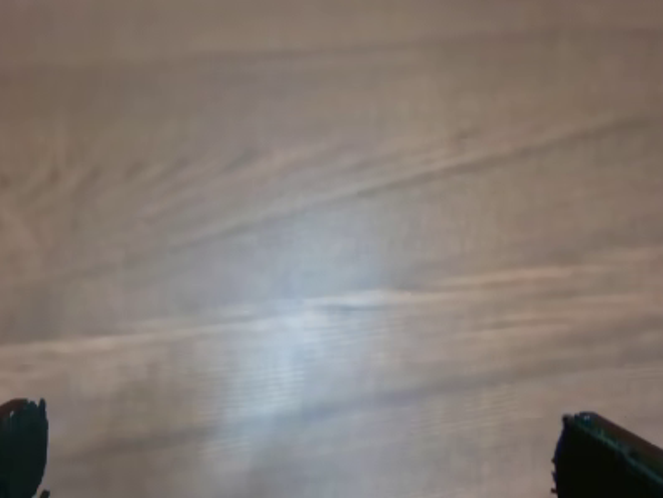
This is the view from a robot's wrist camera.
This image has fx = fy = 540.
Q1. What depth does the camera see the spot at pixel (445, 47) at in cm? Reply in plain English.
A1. Depth: 47.8 centimeters.

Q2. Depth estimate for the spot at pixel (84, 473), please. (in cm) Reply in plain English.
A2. Its depth is about 33.6 centimeters.

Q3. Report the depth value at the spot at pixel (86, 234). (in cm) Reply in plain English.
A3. Its depth is about 37.5 centimeters.

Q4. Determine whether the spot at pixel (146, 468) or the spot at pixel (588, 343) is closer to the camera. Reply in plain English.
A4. The spot at pixel (146, 468) is nearer.

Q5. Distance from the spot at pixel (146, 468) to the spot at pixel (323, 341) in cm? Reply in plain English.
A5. 14.2 centimeters or so.

